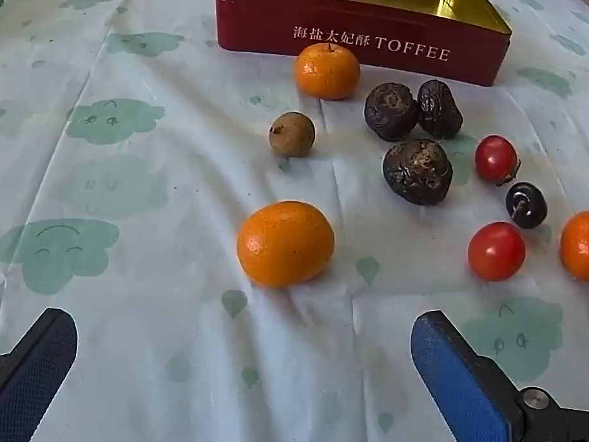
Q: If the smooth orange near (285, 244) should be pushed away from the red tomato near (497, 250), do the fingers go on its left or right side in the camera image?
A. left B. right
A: B
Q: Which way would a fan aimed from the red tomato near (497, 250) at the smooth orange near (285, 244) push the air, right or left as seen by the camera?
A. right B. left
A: B
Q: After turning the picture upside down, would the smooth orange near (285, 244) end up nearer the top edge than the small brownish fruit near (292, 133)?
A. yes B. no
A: A
